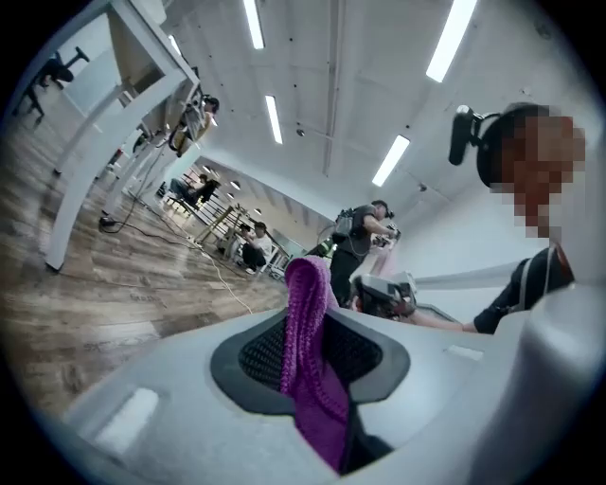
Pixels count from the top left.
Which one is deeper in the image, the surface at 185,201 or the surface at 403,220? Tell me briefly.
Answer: Farther: the surface at 403,220
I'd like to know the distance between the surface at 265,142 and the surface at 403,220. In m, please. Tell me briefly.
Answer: 4.67 meters or so.
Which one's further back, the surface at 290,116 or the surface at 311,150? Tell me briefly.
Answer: Farther: the surface at 311,150
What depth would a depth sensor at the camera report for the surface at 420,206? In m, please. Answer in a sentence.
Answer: It's 2.70 meters away.
